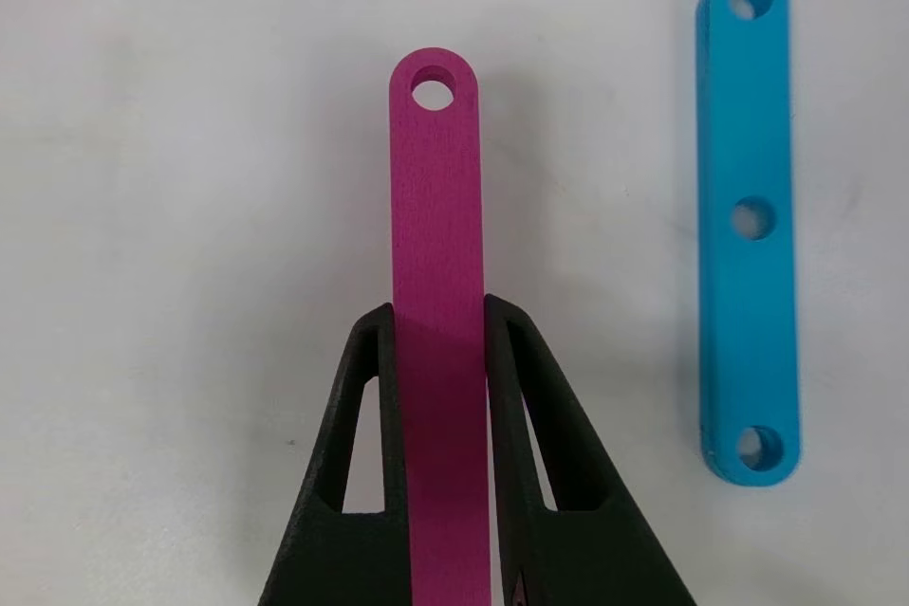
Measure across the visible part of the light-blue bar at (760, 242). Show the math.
Physical size ~ 2.0 cm
Endpoints: (699, 244), (794, 242)
Apparent size = sqrt((794 - 699)**2 + (244 - 242)**2) = 95 px
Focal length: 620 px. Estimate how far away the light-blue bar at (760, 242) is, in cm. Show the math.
Distance from the camera = focal length * physical size / apparent size = 620 * 2.0 / 95 = 13.1 cm
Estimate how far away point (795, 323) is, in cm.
13.6
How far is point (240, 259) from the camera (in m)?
0.15
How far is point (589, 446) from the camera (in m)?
0.09
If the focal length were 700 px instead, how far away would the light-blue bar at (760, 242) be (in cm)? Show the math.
Distance from the camera = focal length * physical size / apparent size = 700 * 2.0 / 95 = 14.7 cm
